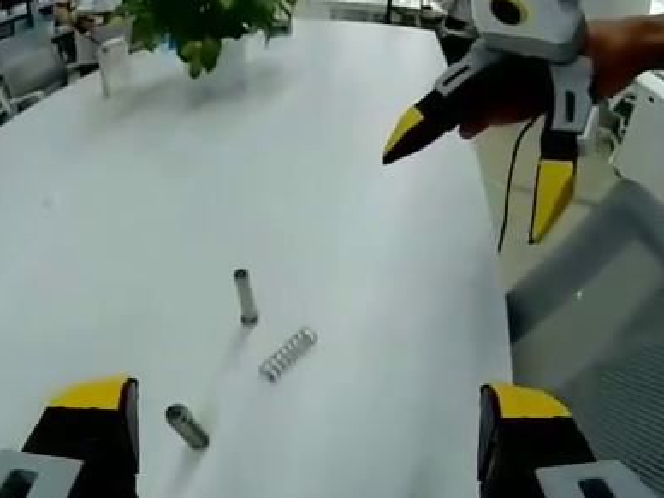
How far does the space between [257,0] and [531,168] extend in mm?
2083

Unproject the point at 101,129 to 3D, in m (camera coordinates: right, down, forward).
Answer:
(-0.459, -0.232, 0.588)

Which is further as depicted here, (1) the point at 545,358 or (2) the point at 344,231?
(2) the point at 344,231

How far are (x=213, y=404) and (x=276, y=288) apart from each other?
0.124 meters

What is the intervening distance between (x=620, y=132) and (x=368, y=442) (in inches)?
129.10

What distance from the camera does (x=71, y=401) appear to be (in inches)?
3.02

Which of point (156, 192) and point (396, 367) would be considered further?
point (156, 192)

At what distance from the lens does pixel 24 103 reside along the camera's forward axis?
1.228 meters

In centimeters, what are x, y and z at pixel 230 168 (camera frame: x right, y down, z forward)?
(-14.1, -11.0, 47.7)

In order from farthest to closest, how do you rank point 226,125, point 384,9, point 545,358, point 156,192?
point 384,9 > point 226,125 > point 156,192 > point 545,358

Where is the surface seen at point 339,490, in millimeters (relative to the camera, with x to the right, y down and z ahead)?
(7, 161, 202)

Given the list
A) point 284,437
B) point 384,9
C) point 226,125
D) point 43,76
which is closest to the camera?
point 284,437

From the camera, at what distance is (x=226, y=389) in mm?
252

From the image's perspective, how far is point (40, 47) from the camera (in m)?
1.397

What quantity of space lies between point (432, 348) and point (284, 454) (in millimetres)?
145

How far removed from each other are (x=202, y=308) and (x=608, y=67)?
1.307 ft

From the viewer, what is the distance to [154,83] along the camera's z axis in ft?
2.598

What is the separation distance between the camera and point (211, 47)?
23.43 inches

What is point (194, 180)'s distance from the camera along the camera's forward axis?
45.5cm

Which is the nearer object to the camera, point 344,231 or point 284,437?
point 284,437

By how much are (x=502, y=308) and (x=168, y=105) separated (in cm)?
71.1

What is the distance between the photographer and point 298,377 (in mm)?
265

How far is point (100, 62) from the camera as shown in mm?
661
